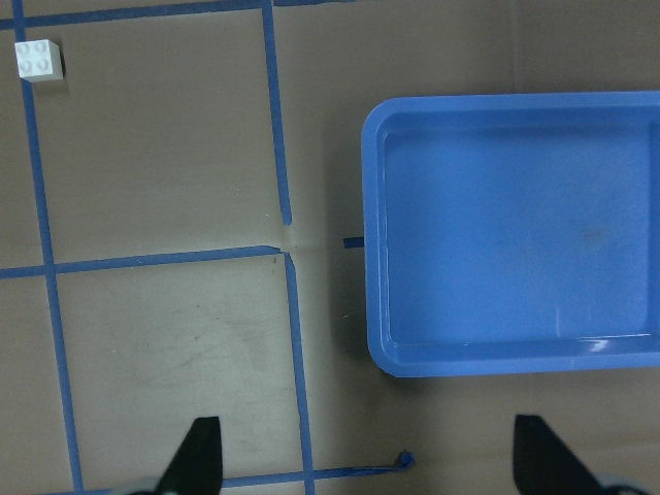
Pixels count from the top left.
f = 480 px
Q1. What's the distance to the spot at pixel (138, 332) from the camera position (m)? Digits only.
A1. 0.487

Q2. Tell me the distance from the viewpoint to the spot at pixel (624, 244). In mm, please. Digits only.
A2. 484

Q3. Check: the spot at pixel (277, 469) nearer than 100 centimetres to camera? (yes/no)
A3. Yes

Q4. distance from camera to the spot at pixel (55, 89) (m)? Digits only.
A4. 0.468

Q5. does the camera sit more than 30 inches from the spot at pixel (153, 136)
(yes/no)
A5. No

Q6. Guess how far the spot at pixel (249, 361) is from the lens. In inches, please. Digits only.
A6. 19.3

